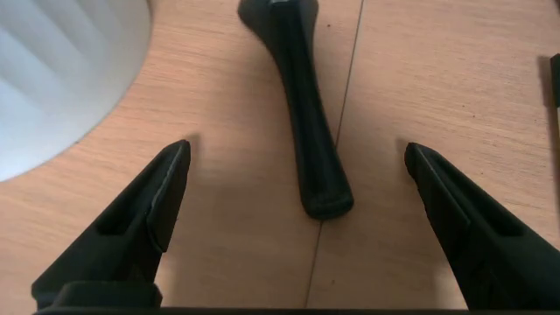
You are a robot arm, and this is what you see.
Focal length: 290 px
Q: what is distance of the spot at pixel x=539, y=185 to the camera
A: About 5.4 inches.
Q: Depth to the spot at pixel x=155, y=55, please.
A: About 6.6 inches.
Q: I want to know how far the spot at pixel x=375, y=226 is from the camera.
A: About 5.3 inches.
